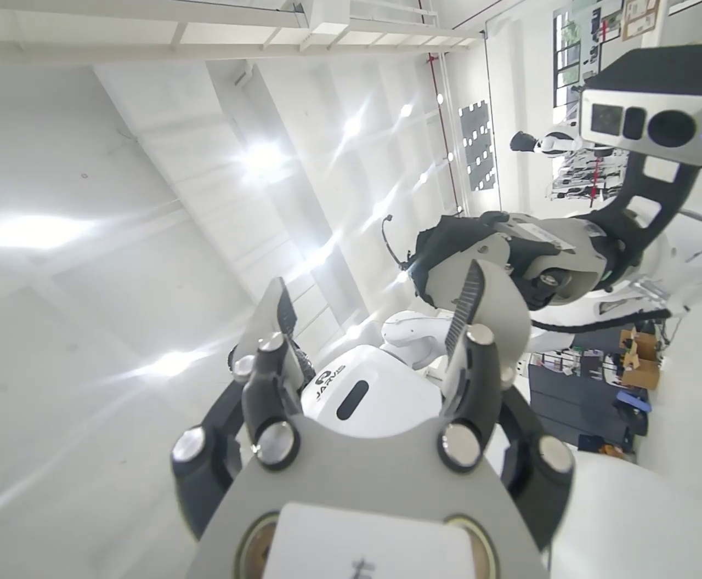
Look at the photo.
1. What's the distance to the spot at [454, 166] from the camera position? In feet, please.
20.5 feet
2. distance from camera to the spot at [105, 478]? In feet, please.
6.9 feet
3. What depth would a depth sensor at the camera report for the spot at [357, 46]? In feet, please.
11.0 feet
